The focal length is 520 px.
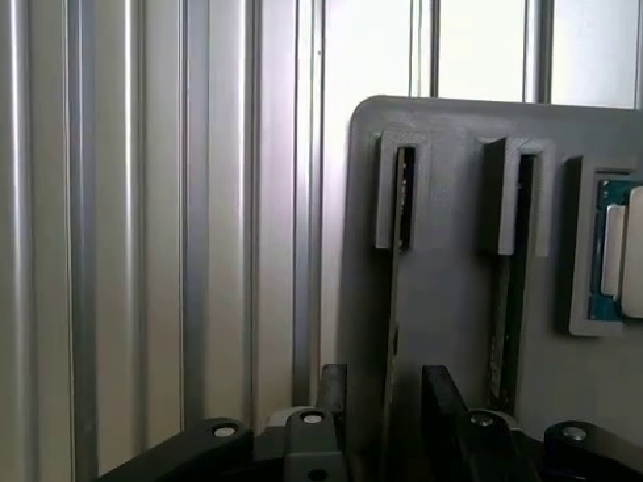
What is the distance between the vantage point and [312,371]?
185 mm

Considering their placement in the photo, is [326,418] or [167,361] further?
[167,361]

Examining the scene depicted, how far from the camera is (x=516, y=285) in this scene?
6.04 inches

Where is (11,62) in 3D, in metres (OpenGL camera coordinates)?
(-0.108, 0.063, -0.183)

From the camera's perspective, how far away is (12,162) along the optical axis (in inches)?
7.28

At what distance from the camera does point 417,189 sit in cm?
15.1

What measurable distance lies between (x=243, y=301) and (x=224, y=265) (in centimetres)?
1.4

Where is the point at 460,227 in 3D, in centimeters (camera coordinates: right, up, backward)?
(4.7, 0.4, -17.3)

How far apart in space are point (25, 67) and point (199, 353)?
11.8cm

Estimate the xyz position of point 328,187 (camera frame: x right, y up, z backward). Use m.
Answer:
(0.002, 0.019, -0.179)

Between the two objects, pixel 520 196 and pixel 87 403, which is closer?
pixel 520 196

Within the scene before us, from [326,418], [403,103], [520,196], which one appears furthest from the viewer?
[403,103]

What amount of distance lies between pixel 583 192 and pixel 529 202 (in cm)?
2.6

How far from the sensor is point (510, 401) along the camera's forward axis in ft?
0.503

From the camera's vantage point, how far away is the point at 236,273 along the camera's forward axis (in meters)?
0.183

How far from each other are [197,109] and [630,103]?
0.496 feet

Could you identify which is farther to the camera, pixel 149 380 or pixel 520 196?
pixel 149 380

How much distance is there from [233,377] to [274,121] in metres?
0.091

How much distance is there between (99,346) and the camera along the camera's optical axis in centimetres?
18.7

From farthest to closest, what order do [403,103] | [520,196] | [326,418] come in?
[403,103], [520,196], [326,418]

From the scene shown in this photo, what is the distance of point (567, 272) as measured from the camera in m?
0.168

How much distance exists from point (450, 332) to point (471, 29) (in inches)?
4.13

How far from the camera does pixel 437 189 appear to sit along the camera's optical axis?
0.173 m
